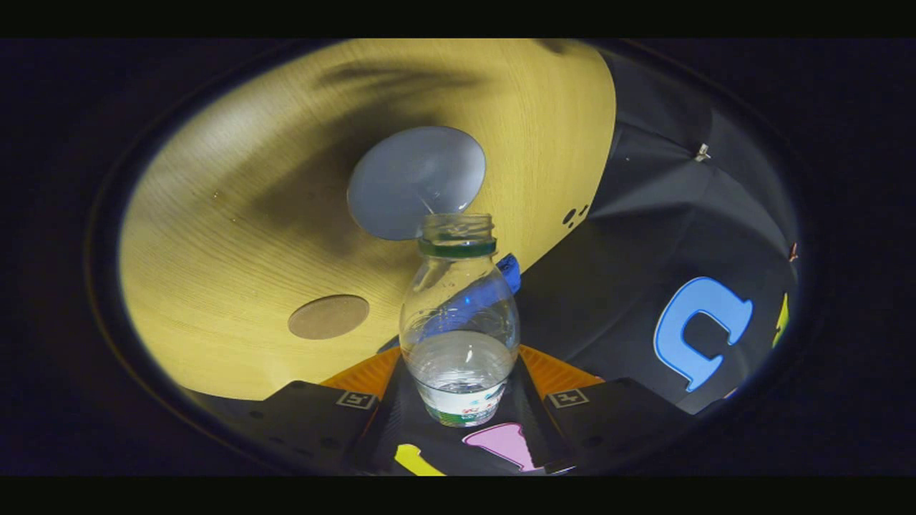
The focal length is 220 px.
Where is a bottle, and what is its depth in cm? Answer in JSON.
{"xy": [459, 312], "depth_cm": 9.7}
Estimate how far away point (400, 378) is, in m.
0.110
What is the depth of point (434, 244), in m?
0.093
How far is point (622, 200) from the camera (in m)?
0.441
